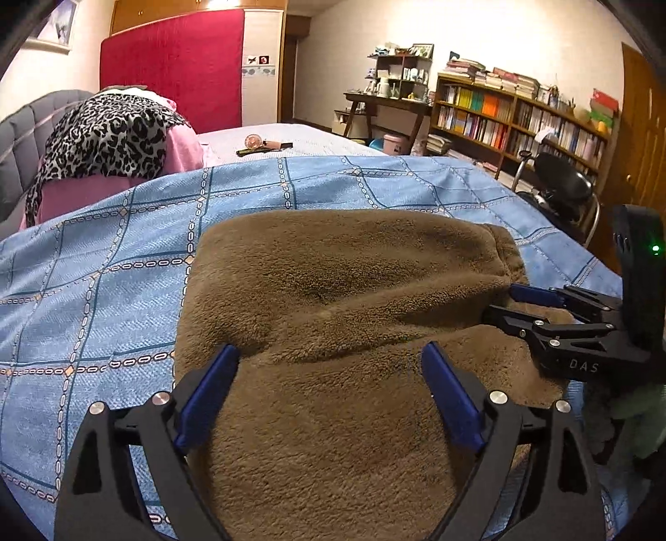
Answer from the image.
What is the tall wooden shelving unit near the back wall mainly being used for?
Storing books

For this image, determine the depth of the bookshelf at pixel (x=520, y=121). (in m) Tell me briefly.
The depth is 1.286 m.

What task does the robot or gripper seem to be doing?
Folding a brown towel

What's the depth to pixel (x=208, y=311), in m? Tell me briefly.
Approximately 0.113 m.

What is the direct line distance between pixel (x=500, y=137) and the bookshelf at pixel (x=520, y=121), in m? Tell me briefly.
Close to 0.253 m.

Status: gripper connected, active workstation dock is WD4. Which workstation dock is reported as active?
WD4

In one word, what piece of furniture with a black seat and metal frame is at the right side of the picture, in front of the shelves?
Chair

